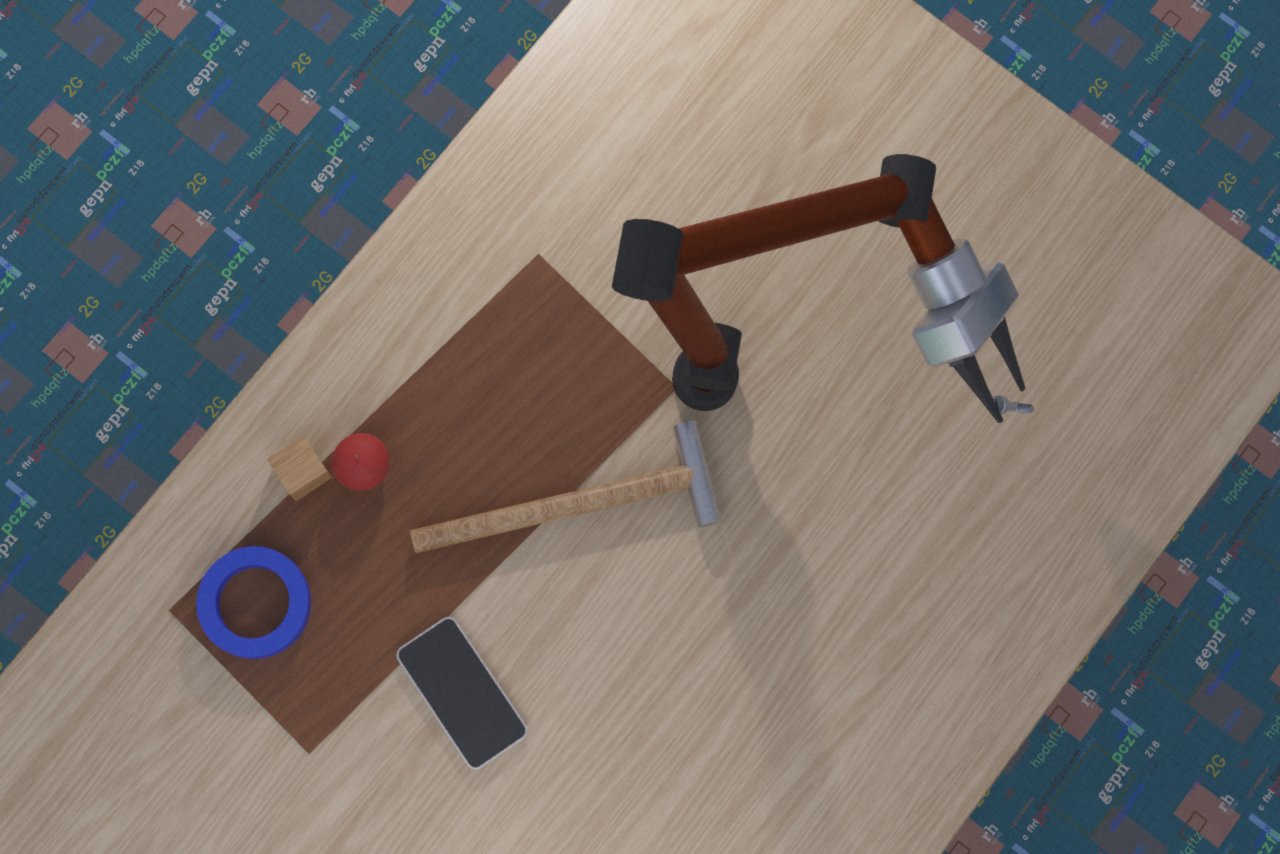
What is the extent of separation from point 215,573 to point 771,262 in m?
0.68

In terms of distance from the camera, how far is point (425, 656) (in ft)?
6.74

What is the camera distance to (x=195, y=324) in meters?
2.80

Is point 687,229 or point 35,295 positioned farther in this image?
point 35,295

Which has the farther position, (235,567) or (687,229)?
(235,567)

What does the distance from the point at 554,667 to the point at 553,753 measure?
0.290 ft

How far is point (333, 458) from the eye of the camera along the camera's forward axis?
2.06 m

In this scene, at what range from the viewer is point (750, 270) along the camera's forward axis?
2153mm

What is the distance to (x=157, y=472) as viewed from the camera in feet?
9.05

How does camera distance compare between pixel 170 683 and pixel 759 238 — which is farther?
pixel 170 683

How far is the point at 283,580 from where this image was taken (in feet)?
6.72

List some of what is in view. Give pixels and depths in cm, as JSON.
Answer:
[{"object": "hammer", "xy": [591, 499], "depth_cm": 207.2}, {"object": "bolt", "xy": [1011, 406], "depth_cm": 198.0}]

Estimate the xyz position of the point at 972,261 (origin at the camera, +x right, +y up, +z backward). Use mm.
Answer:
(323, 161, -1931)

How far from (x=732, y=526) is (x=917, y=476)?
205 millimetres

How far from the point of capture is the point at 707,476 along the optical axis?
2.08 meters

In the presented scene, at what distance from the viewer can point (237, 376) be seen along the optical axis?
9.141ft

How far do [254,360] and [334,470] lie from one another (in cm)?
78.1

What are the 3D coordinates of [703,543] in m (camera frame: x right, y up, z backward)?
(0.067, -0.123, -2.094)
